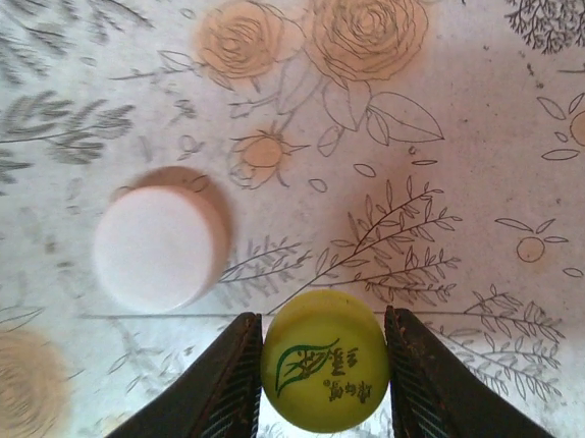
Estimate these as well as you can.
A sideways reach starts at the round yellow-green plastic cap at pixel (324,362) and ends at the round white plastic cap at pixel (157,247). Which image direction is that, left or right?
left

If the round white plastic cap at pixel (157,247) were spun around to face directly away from the round yellow-green plastic cap at pixel (324,362), which side of the picture would it be facing, right or left?
left

